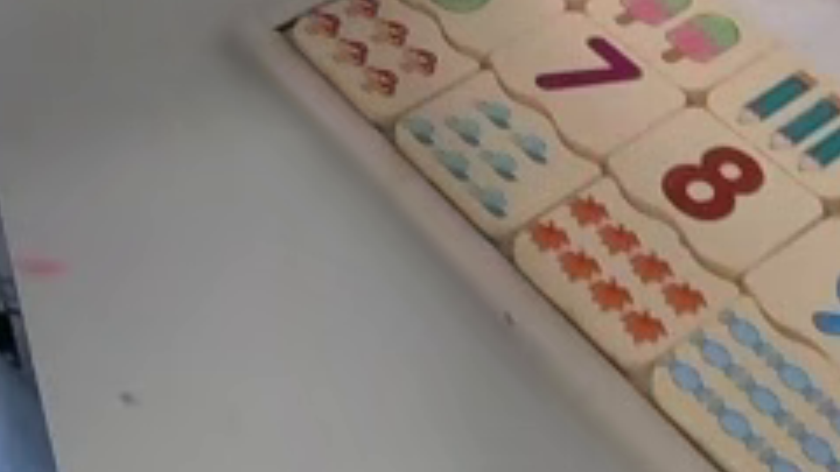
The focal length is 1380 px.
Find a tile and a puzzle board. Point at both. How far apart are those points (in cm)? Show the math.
Tile: pixel (694, 176), depth: about 27.0 cm
Puzzle board: pixel (600, 75), depth: about 29.1 cm
Offset across the image: about 2.4 cm
Depth offset = 29.1 - 27.0 = 2.1 cm
Total distance = sqrt(offset across the image^2 + depth offset^2) = sqrt(2.4^2 + 2.1^2) = 3.2 cm
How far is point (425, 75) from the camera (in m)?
0.29
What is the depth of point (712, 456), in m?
0.23
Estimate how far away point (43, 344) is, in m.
0.26
